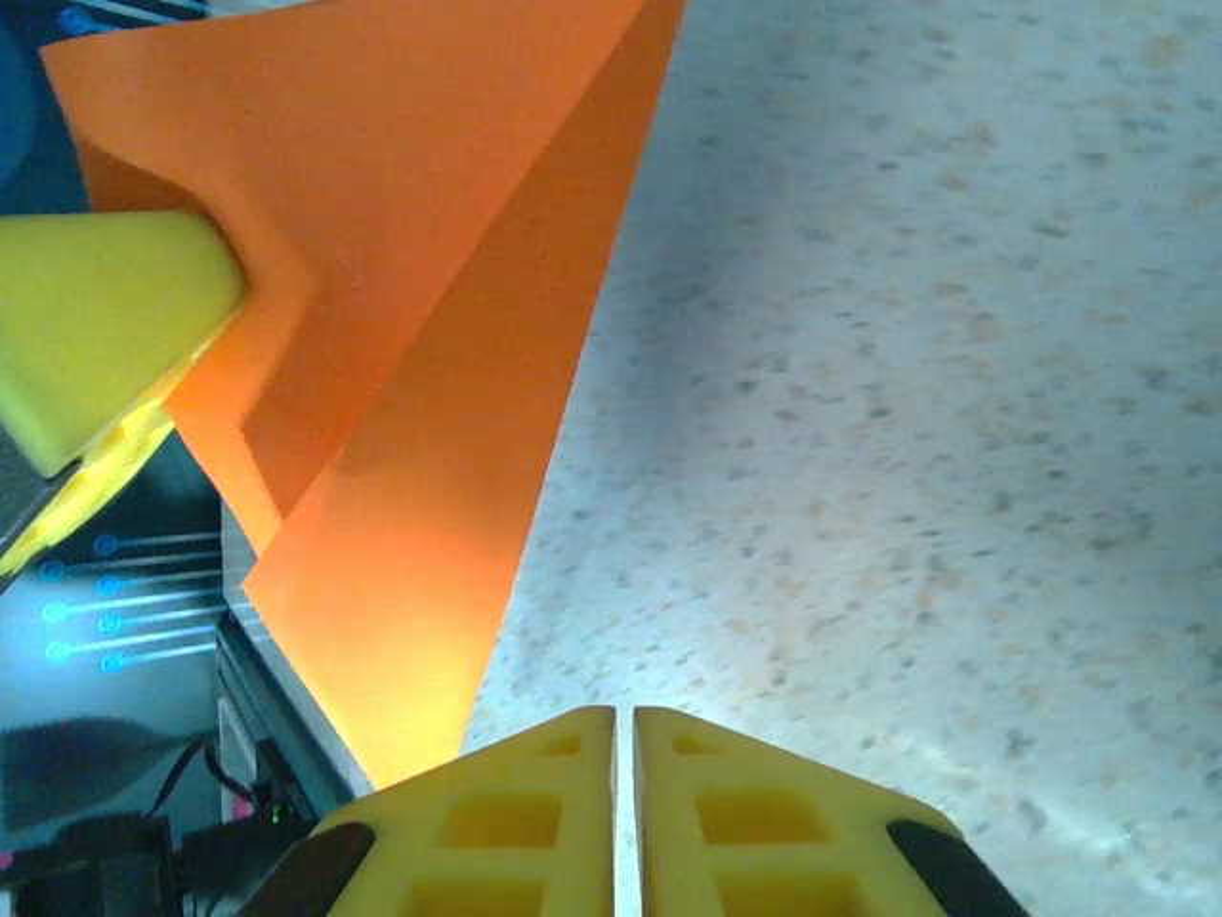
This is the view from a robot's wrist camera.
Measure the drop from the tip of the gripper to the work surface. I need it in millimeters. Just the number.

63

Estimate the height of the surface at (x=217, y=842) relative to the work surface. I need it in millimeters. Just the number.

52

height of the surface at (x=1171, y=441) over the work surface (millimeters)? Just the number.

0

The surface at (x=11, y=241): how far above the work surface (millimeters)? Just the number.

121

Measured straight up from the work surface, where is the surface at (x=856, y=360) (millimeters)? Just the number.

0

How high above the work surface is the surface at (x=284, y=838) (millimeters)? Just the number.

17

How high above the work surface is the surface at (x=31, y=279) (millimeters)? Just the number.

120

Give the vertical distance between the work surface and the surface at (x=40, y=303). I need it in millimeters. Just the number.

119

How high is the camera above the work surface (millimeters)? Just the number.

118

